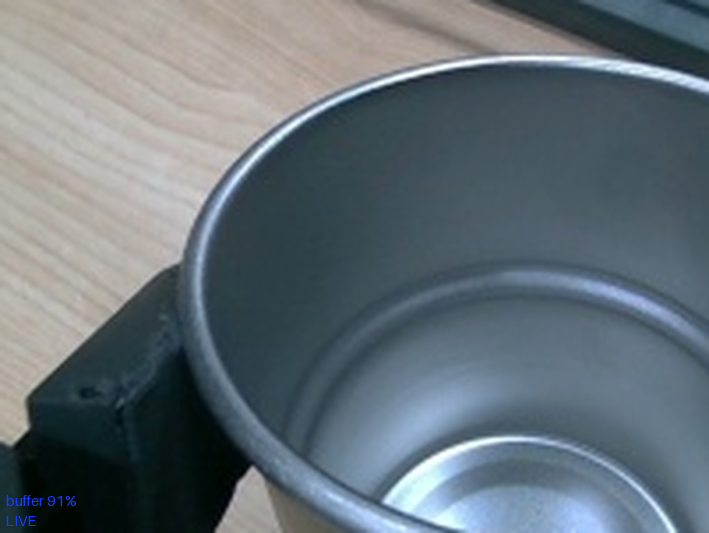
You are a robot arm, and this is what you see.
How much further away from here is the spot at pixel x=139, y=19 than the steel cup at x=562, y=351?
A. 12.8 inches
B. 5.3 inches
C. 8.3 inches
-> B. 5.3 inches
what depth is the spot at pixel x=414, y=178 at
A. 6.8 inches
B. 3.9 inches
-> B. 3.9 inches
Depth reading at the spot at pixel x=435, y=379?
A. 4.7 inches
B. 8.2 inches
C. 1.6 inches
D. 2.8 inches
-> A. 4.7 inches
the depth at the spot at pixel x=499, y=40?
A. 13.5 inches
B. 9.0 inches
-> B. 9.0 inches
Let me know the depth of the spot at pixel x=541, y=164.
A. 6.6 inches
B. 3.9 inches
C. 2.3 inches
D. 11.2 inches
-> B. 3.9 inches
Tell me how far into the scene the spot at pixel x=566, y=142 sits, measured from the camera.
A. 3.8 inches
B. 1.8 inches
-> A. 3.8 inches
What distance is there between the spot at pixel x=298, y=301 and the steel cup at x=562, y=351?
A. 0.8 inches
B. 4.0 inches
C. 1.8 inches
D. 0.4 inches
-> C. 1.8 inches
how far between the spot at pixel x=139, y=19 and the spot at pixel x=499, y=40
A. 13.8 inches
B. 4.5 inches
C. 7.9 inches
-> B. 4.5 inches
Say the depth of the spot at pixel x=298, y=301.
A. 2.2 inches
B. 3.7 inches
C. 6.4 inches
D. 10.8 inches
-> B. 3.7 inches
